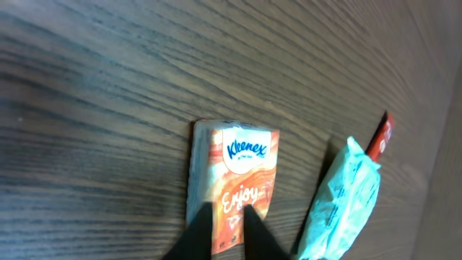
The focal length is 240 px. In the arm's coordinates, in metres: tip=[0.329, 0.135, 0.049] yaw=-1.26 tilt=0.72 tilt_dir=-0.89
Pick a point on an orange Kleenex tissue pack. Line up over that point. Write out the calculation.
Orange Kleenex tissue pack: at (234, 162)
Going straight down, the gripper lands at: (169, 175)
Offset right in the picture ≈ 0.023 m
Offset up in the picture ≈ 0.010 m
Picture right, in the arm's axes = (cos(yaw), sin(yaw)) = (cos(-1.26), sin(-1.26)) = (0.306, -0.952)
Picture up, in the arm's axes = (-sin(yaw), cos(yaw)) = (0.952, 0.306)
Move = offset right × picture right + offset up × picture up = 0.023 × (0.306, -0.952) + 0.010 × (0.952, 0.306) = (0.017, -0.019) m
Target = tip + move = (0.329, 0.135) + (0.017, -0.019) = (0.346, 0.116) m
Length of the move = √(0.017² + (-0.019)²) = 0.025 m
Lined up already (within 0.02 m)? 0.025 ≥ 0.02, so no
